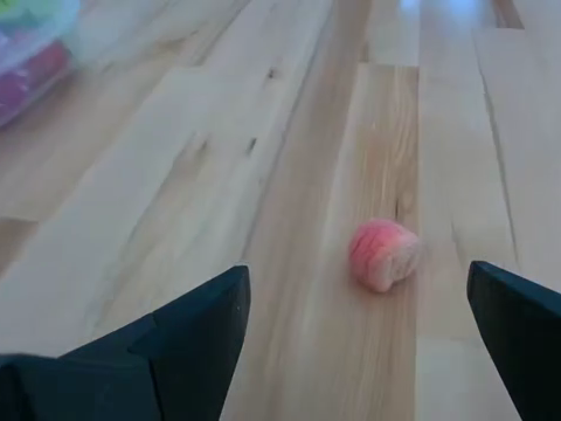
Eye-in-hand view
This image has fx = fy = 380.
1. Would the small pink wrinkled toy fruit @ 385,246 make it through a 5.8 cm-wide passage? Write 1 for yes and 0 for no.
1
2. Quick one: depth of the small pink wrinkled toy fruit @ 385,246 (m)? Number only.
0.143
